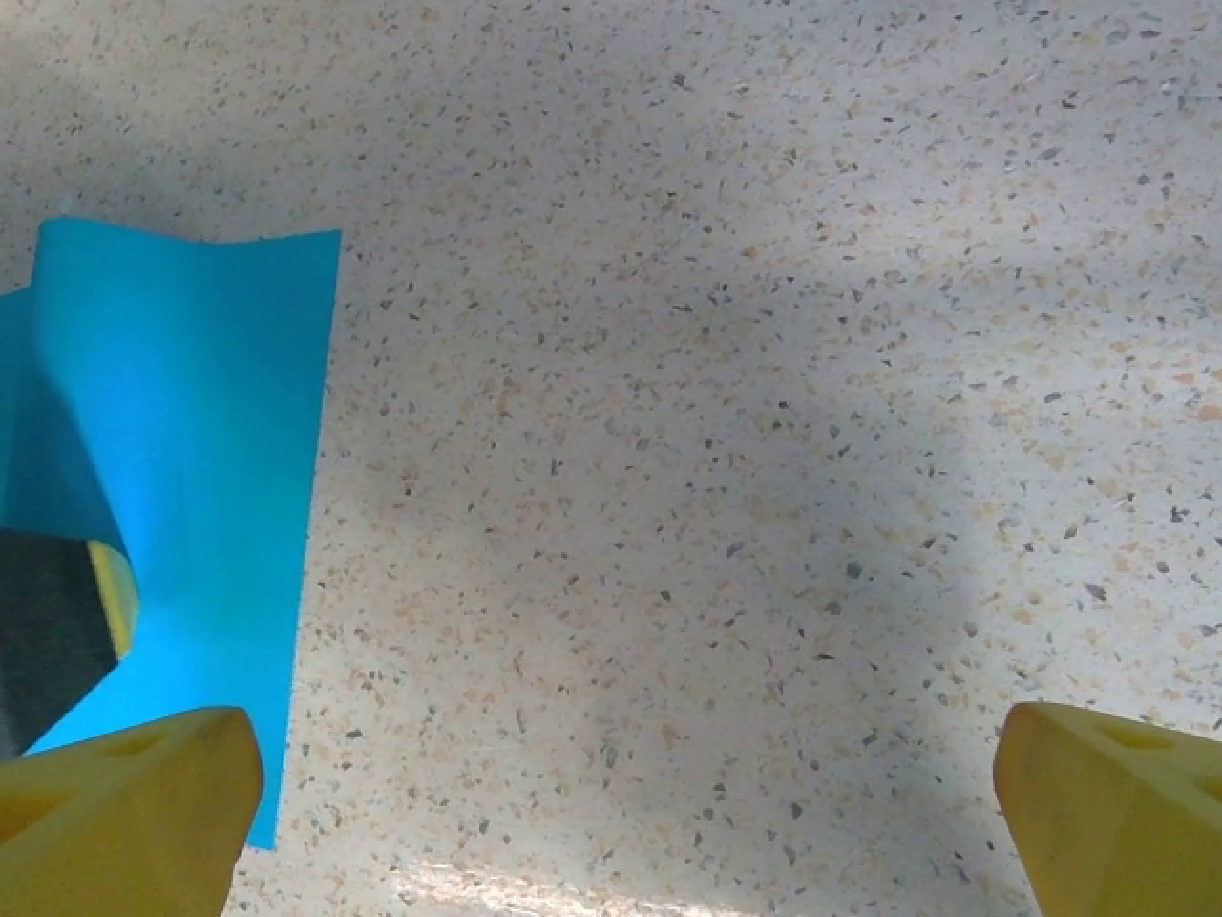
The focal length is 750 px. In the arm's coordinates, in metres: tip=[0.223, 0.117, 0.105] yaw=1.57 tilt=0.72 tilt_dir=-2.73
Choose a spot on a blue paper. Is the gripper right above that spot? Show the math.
Blue paper: at (163, 362)
Going straight down, the gripper lands at: (755, 678)
Offset right in the picture: about -0.202 m
Offset up in the picture: about 0.104 m
Picture right, in the arm's axes = (cos(yaw), sin(yaw)) = (cos(1.57), sin(1.57)) = (0.001, 1.000)
Picture up, in the arm's axes = (-sin(yaw), cos(yaw)) = (-1.000, 0.001)
Move = offset right * picture right + offset up * picture up = -0.202 * (0.001, 1.000) + 0.104 * (-1.000, 0.001) = (-0.104, -0.202) m
New position = tip + move = (0.223, 0.117) + (-0.104, -0.202) = (0.119, -0.085) m
Distance to move = sqrt((-0.104)^2 + (-0.202)^2) = 0.227 m
Lined up (within 0.02 m)? 0.227 >= 0.02, so no
